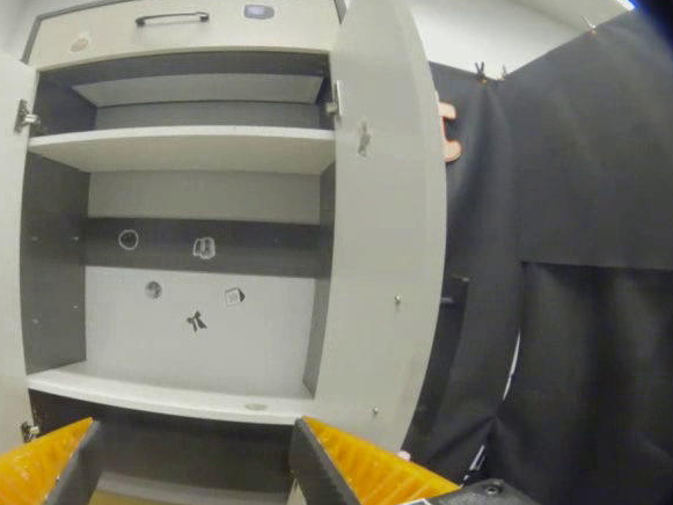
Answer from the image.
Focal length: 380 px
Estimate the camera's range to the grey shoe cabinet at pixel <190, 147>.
Roughly 0.499 meters from the viewpoint.
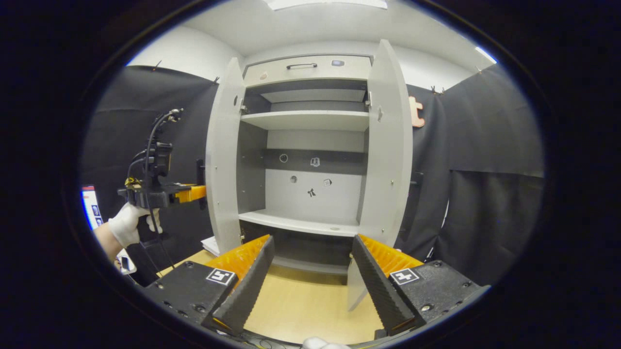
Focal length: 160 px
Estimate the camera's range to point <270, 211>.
Roughly 0.794 meters from the viewpoint.
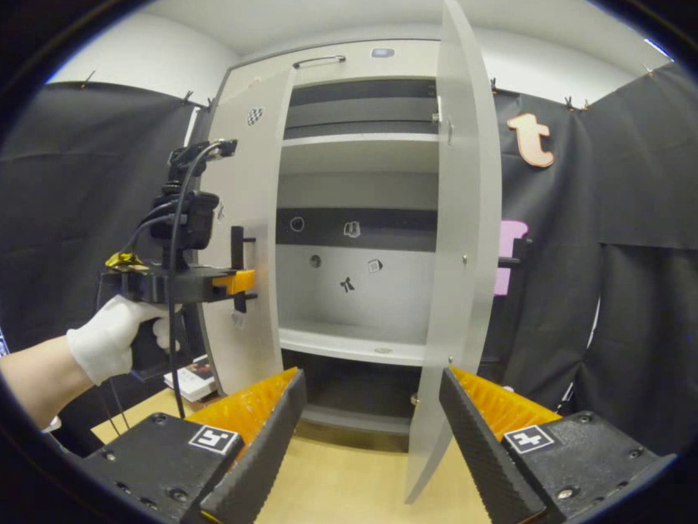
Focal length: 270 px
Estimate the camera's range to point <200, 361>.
Roughly 0.768 meters from the viewpoint.
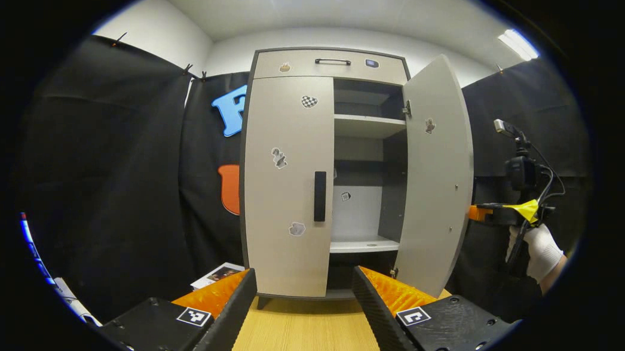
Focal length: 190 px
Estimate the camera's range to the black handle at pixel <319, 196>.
Roughly 0.496 meters from the viewpoint.
